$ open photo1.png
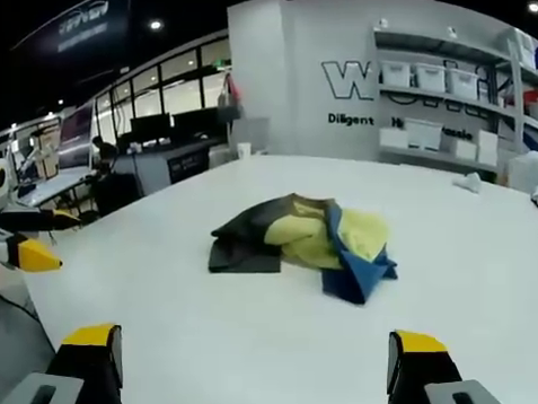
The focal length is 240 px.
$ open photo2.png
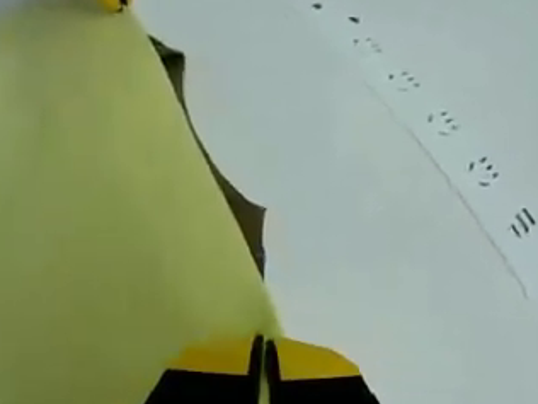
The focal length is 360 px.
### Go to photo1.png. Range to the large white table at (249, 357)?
20.0 centimetres

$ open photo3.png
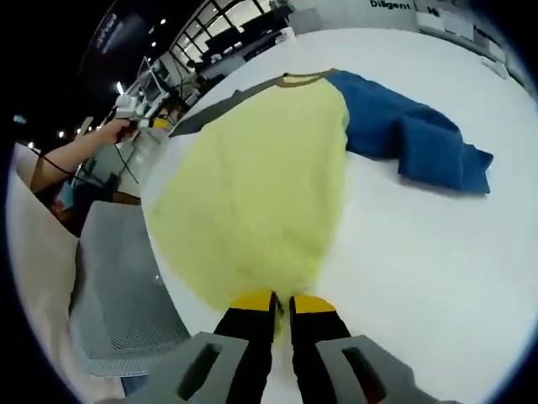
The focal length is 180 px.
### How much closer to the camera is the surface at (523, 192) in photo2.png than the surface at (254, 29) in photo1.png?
214.9 centimetres

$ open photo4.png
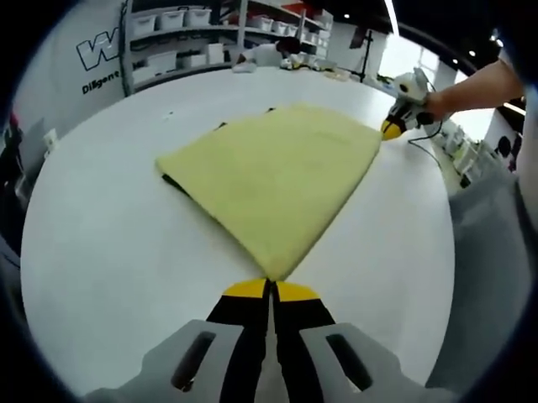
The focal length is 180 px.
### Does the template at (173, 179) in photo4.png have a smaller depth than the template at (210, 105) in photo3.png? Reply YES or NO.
YES

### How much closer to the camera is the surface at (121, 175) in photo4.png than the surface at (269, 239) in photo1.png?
19.3 centimetres

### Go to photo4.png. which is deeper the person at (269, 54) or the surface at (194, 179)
The person at (269, 54)

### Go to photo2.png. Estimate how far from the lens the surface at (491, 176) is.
19.8 centimetres

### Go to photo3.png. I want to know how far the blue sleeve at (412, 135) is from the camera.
10.9 centimetres

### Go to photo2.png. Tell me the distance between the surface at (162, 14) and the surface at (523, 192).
28.8 centimetres

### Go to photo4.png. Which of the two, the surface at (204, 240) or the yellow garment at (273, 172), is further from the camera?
The yellow garment at (273, 172)

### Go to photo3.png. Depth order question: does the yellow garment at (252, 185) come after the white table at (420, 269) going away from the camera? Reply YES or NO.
YES

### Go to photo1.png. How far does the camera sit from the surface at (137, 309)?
25.9 centimetres

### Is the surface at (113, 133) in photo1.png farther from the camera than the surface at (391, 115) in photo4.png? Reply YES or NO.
YES

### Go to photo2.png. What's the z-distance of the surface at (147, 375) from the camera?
11.6 centimetres

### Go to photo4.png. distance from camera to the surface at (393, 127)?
29.2 centimetres

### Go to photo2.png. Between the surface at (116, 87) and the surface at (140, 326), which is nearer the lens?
The surface at (140, 326)

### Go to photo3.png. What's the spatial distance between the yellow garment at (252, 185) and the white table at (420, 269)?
18.6 centimetres

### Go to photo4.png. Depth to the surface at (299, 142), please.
24.4 centimetres

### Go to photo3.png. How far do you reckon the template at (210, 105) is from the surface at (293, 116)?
37.2 centimetres

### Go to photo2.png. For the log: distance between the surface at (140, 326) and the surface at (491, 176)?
21.2 centimetres

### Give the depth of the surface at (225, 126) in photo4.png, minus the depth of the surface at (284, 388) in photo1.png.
9.9 centimetres

